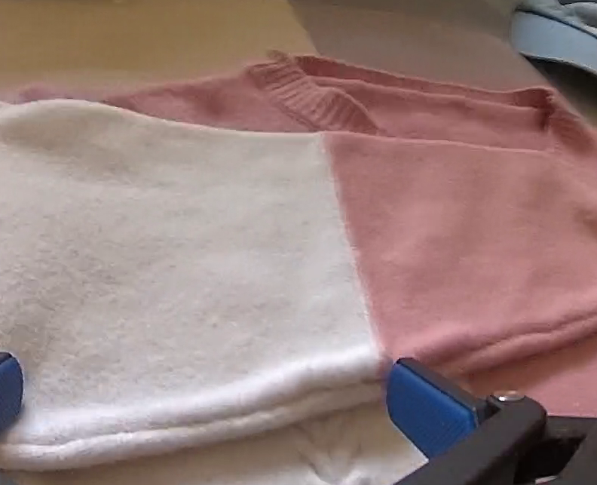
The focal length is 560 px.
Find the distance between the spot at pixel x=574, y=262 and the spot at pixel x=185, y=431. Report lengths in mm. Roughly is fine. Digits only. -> 194
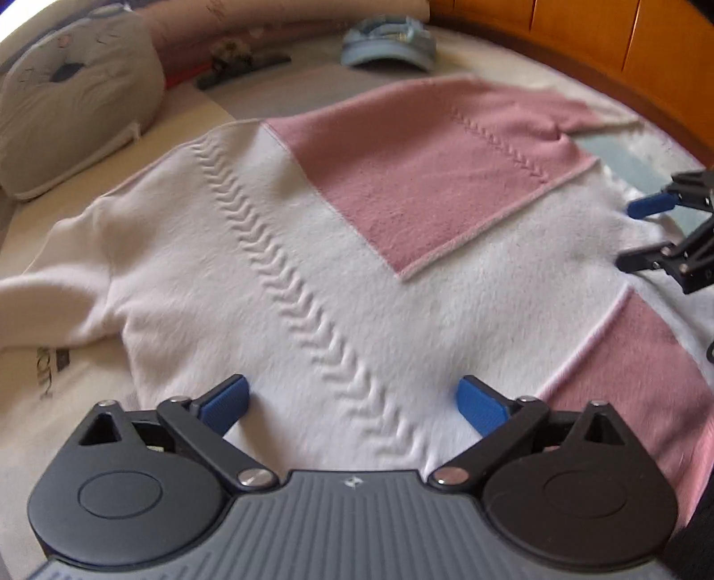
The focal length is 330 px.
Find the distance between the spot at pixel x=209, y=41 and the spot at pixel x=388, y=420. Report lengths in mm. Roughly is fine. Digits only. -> 726
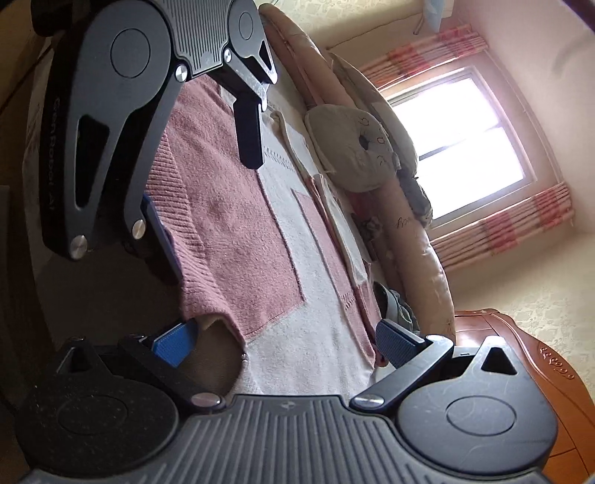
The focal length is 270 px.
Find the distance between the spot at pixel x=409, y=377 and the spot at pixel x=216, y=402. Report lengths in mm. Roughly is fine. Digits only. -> 50
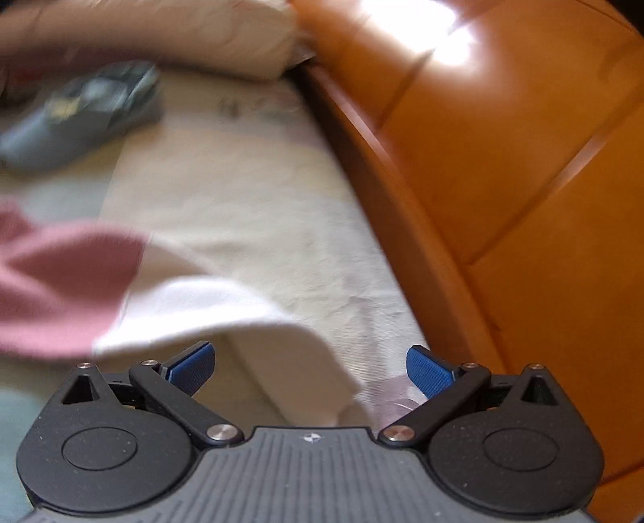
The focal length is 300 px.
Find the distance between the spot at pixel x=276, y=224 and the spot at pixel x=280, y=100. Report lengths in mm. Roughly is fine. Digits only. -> 278
